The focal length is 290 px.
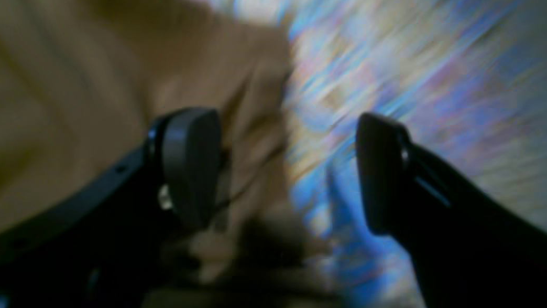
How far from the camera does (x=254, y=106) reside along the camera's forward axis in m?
0.175

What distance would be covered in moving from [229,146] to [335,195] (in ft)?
0.244

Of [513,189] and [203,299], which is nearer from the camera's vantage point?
[203,299]

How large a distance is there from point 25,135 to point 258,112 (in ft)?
0.390

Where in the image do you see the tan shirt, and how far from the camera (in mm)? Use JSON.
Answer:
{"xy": [52, 94], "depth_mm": 151}

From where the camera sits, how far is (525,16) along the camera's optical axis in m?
0.268

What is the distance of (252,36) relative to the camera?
0.598 feet

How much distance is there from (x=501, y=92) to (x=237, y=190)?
0.244 metres

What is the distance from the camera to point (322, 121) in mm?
189

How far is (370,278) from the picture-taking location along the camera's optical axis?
185 mm

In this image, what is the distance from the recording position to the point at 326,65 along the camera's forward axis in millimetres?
195

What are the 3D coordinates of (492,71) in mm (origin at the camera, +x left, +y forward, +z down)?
(-192, 243, -73)

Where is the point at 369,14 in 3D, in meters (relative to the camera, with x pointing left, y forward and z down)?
(-0.072, 0.211, -0.105)

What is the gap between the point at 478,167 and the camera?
0.734 ft

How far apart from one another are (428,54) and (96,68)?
0.232 m

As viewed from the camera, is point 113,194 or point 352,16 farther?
point 352,16

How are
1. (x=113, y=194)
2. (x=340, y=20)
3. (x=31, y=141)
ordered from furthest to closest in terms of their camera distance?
(x=340, y=20)
(x=31, y=141)
(x=113, y=194)
